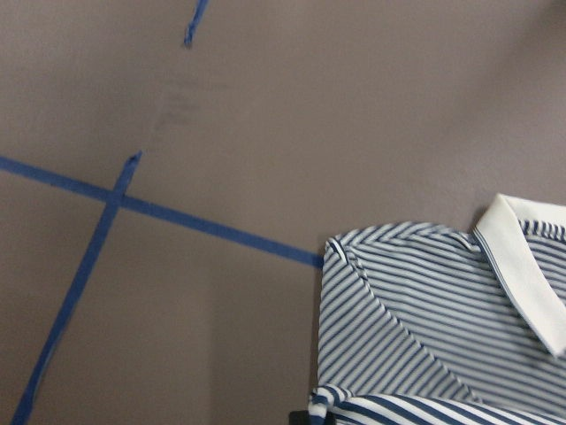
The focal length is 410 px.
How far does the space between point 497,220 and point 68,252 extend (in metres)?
0.327

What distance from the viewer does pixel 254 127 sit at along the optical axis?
0.345 metres

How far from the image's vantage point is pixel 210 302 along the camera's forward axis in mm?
296

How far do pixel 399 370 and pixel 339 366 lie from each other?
42mm

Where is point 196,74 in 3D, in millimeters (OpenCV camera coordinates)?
(-75, -121, 356)

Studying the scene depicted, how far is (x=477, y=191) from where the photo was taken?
1.129 feet

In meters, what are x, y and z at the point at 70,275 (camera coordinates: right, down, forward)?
(-0.152, 0.044, 0.293)

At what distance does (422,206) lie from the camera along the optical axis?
0.335m

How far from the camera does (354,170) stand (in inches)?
13.40

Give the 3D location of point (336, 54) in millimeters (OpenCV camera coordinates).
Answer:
(49, -147, 377)

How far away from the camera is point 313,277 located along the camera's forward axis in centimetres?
30.8

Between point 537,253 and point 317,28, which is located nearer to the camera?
point 537,253

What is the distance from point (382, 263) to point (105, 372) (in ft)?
0.689

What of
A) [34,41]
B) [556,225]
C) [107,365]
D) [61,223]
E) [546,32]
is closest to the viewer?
[107,365]

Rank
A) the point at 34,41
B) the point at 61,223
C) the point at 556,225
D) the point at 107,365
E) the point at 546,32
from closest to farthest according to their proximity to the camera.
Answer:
the point at 107,365
the point at 61,223
the point at 556,225
the point at 34,41
the point at 546,32

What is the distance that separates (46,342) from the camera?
27.7 cm

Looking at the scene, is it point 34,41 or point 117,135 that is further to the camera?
point 34,41

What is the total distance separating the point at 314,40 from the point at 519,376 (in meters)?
0.323

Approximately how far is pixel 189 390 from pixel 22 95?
0.889 ft

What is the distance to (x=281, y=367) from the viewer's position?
0.937ft

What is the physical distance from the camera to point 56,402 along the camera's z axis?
26.6cm

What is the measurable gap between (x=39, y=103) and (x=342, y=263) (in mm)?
277

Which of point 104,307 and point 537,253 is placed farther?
point 537,253
